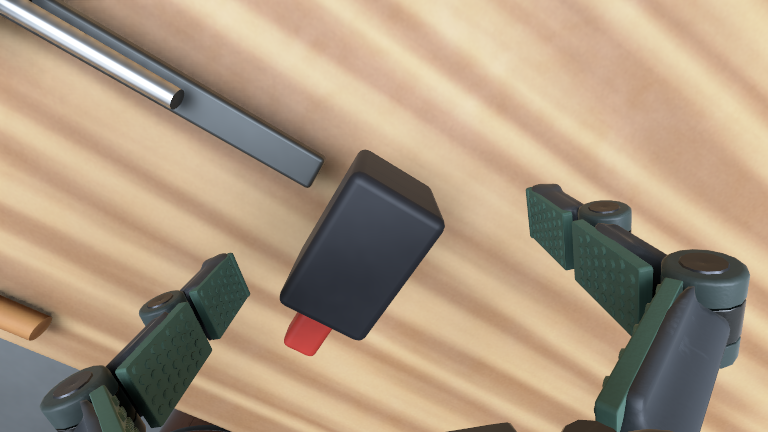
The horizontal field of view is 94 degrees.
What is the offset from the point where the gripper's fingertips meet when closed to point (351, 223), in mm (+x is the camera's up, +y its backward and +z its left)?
(10, 10, 13)

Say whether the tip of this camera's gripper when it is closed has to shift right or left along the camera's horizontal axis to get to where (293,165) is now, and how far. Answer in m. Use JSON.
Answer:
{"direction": "left", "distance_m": 0.059}

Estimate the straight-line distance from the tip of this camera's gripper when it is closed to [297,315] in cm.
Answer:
6.7

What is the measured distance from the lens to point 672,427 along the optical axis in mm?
61

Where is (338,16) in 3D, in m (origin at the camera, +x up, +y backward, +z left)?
(0.129, -0.232, 0.029)

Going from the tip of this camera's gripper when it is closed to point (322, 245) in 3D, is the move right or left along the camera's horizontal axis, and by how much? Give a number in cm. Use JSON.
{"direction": "left", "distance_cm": 2.6}

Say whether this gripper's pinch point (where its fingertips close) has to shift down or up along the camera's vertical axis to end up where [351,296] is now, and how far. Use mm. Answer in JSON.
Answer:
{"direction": "down", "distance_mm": 26}

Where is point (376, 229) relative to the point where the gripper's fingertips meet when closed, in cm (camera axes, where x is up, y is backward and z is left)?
(0.7, 0.9, 0.1)

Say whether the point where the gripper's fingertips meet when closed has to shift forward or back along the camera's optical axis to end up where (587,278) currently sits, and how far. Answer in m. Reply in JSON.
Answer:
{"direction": "back", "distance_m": 0.050}

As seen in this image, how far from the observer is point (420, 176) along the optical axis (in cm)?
27.1

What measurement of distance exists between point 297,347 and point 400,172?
11.2 cm

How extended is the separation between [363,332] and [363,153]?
0.09 m

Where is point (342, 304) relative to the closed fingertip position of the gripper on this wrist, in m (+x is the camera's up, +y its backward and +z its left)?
(-0.030, -0.006, 0.018)

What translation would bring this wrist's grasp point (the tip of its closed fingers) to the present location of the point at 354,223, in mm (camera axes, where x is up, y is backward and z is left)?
(10, 10, 11)

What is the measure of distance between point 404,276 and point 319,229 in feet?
0.15

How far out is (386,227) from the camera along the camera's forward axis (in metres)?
0.16

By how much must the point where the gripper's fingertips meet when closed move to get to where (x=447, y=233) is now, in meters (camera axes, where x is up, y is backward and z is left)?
(-0.001, -0.118, -0.053)

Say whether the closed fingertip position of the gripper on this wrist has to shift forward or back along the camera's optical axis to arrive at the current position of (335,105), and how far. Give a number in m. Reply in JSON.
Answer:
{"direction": "forward", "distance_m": 0.082}

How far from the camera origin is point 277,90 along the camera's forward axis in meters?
0.25

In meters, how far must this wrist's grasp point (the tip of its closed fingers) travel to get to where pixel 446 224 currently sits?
0.13
